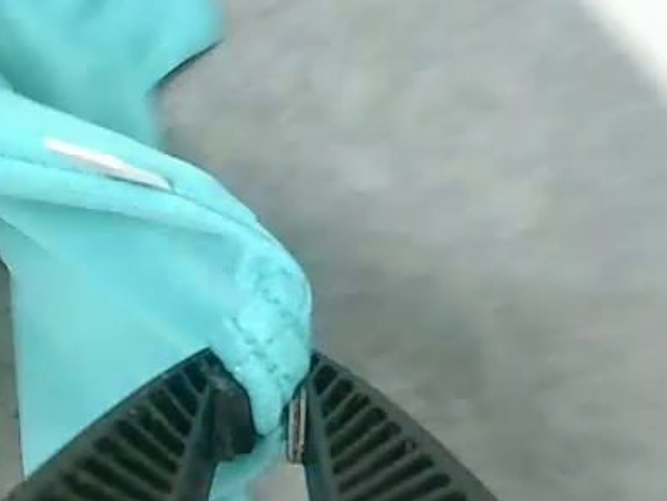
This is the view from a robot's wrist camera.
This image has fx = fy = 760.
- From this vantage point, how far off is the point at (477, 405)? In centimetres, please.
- 34.1 centimetres
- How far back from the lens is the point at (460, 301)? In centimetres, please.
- 34.6 centimetres
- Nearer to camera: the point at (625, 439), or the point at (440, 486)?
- the point at (440, 486)
